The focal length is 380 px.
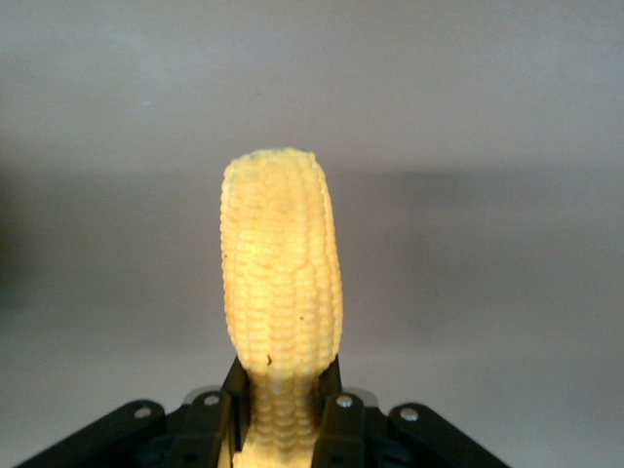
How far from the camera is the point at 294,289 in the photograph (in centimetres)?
12.9

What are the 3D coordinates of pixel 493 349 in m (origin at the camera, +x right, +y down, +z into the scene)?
(0.173, 0.110, 0.362)

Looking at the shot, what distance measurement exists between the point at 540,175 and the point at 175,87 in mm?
303

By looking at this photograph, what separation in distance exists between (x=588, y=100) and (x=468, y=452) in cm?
31.3

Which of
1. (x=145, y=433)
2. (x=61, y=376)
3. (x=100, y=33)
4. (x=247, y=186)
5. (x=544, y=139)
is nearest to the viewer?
(x=145, y=433)

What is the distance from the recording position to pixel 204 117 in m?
0.29

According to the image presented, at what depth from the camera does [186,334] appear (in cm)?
35.3

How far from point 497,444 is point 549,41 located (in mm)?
386

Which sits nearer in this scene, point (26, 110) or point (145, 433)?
point (145, 433)

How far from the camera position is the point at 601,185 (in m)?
0.32

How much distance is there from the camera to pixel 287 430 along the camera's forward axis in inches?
5.20

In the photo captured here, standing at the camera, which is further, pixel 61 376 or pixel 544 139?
pixel 61 376

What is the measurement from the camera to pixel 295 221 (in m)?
0.13

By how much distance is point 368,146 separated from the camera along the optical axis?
303 mm

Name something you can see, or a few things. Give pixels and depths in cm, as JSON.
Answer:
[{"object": "corn", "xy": [281, 273], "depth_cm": 12.8}]

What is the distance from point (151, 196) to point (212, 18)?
0.15 metres

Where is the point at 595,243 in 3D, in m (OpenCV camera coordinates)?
(0.248, 0.007, 0.330)

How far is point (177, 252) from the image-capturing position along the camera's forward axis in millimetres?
328
